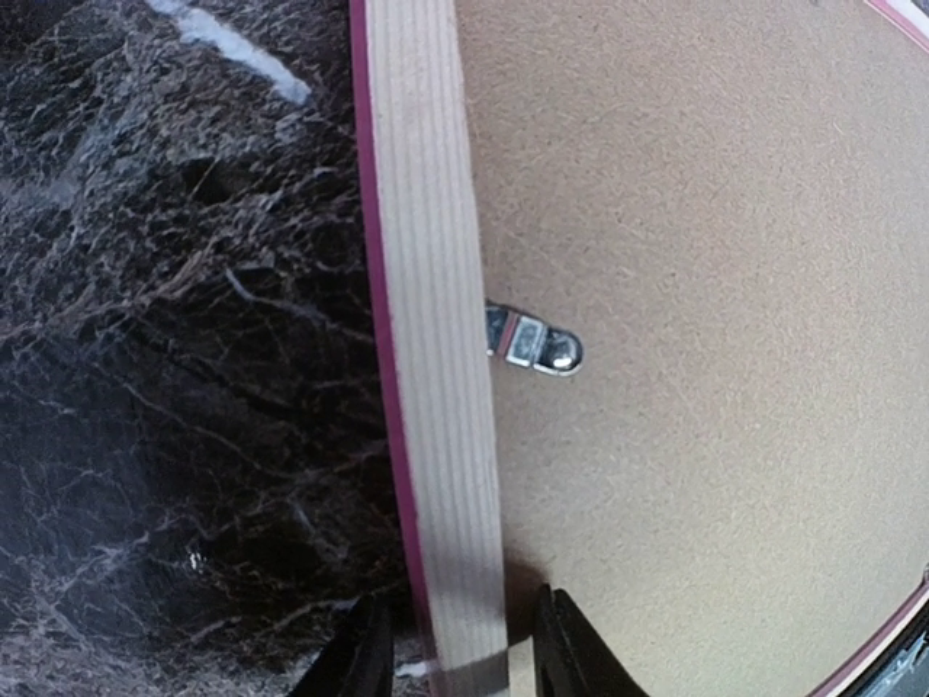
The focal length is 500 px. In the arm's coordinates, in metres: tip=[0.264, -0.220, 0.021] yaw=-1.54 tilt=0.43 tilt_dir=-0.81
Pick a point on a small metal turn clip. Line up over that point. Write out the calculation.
Small metal turn clip: at (520, 337)
Going straight down, the gripper lands at: (463, 615)
Error right in the image ≈ 0.011 m
Error up in the image ≈ 0.057 m
Image right, in the arm's axes = (cos(yaw), sin(yaw)) = (cos(-1.54), sin(-1.54)) = (0.031, -1.000)
Image up, in the arm's axes = (-sin(yaw), cos(yaw)) = (1.000, 0.031)
Move = error right × image right + error up × image up = 0.011 × (0.031, -1.000) + 0.057 × (1.000, 0.031) = (0.057, -0.009) m
Target = tip + move = (0.264, -0.220) + (0.057, -0.009) = (0.321, -0.229) m
Length of the move = √(0.057² + (-0.009)²) = 0.058 m
Lined up before the move (within 0.02 m)? 0.058 ≥ 0.02, so no
